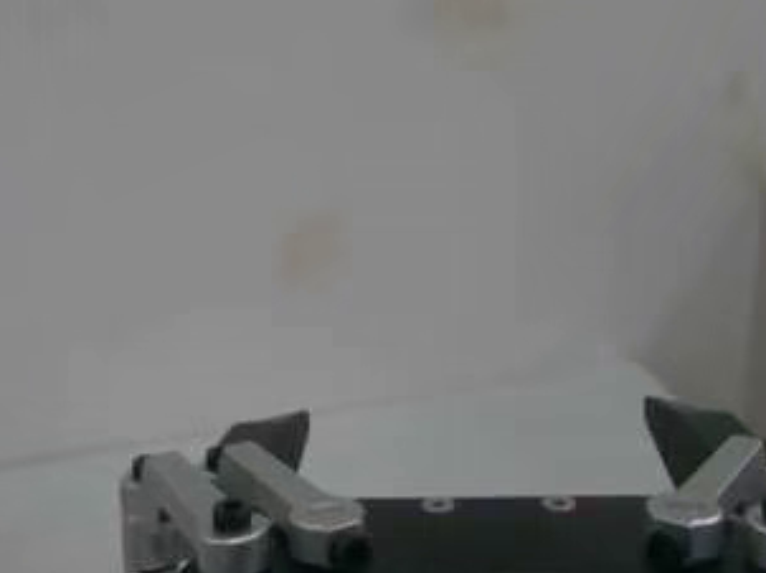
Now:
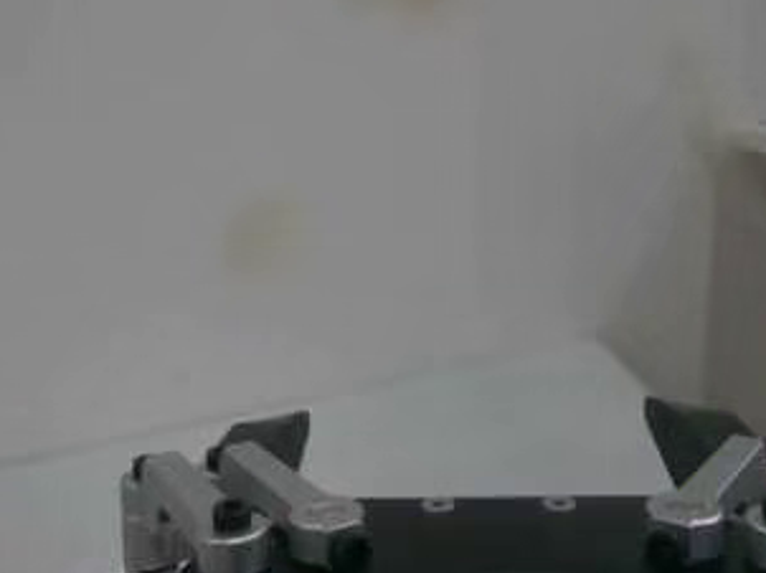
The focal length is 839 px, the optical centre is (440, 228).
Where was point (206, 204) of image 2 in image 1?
[264, 215]
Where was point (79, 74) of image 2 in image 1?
[148, 87]
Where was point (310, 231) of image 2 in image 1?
[363, 245]
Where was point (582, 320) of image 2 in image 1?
[626, 341]
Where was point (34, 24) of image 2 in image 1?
[106, 37]
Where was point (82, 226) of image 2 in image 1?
[145, 233]
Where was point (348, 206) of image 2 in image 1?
[401, 222]
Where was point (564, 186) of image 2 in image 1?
[614, 209]
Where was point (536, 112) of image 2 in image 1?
[589, 135]
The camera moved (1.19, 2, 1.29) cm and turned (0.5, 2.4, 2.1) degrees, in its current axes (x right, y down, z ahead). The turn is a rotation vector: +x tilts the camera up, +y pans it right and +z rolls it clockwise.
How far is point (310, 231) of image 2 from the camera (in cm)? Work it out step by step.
In image 1: (363, 245)
Lens distortion: small
Without the rotation = (363, 245) rotated by (-0.5, -2.4, -2.1) degrees = (328, 256)
Parallax in y = 256 - 231 = 25 px
Pixels from centre = 256 - 228 = 28 px
Depth = (focal length * move down - pixels from centre * move ahead) / parallax = (839 * 2 - 28 * 1.29) / 25 = (1678 - 36.12) / 25 = 1641.88 / 25 = 65.7 cm
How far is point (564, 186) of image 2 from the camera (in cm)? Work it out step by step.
In image 1: (614, 209)
Lens distortion: small
Without the rotation = (614, 209) rotated by (-0.5, -2.4, -2.1) degrees = (577, 211)
Parallax in y = 211 - 186 = 25 px
Pixels from centre = 211 - 228 = -17 px
Depth = (focal length * move down - pixels from centre * move ahead) / parallax = (839 * 2 - (-17) * 1.29) / 25 = (1678 - (-21.93)) / 25 = 1699.93 / 25 = 68.0 cm
